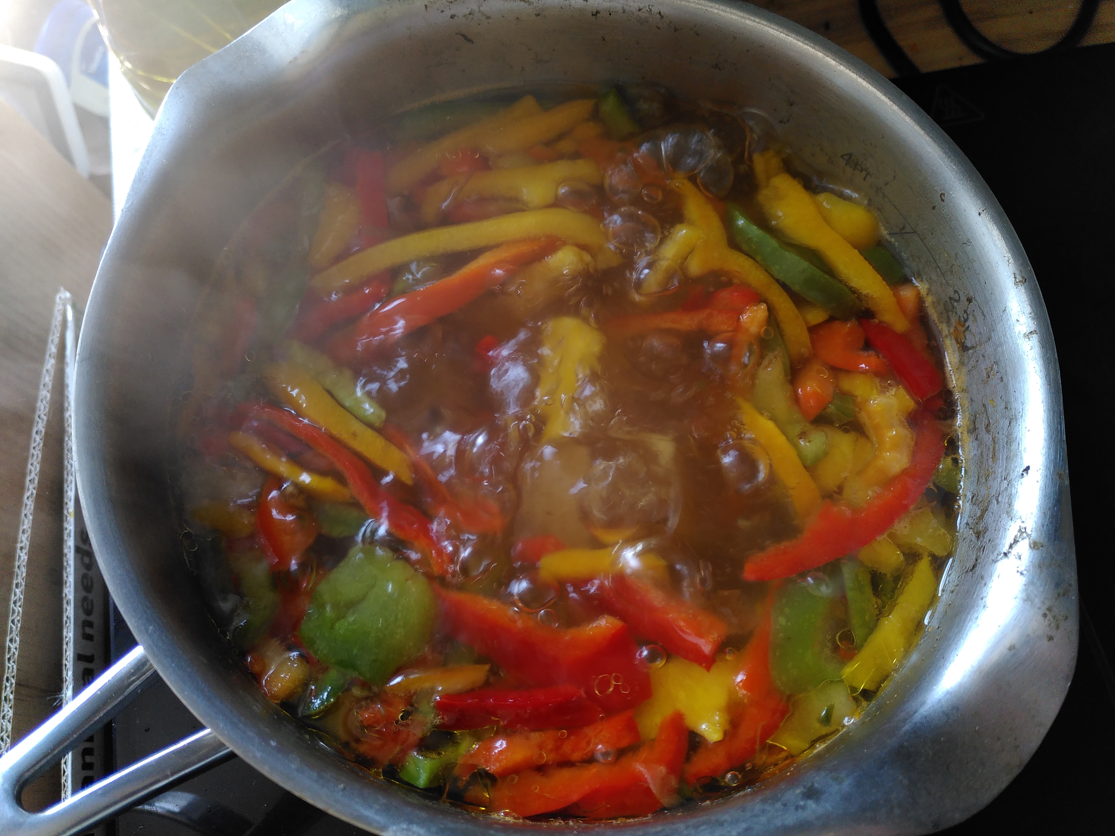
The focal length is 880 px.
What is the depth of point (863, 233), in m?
0.201
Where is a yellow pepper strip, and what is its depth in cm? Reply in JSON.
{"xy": [463, 243], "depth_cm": 19.4}
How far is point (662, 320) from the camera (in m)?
0.194
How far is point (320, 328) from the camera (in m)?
0.192
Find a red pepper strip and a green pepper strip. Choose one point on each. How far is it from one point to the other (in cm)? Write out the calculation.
Red pepper strip: at (445, 293), depth ≈ 19.1 cm
Green pepper strip: at (791, 267), depth ≈ 19.0 cm
Gap across the image ≈ 7.5 cm
Depth gap = 19.1 − 19.0 = 0.1 cm
Total distance = √(gap across the image² + depth gap²) = √(7.5² + 0.1²) = 7.5 cm
